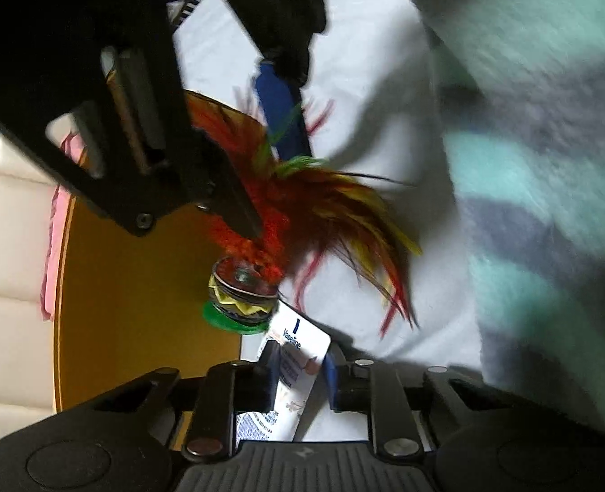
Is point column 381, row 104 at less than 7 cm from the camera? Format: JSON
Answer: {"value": false}
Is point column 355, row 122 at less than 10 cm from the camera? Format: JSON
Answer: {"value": false}
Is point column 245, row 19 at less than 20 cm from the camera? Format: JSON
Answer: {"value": true}
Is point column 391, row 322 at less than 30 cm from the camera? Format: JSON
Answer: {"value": true}
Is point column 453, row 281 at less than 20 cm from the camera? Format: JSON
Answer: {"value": true}
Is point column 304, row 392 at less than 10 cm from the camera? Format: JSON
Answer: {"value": false}
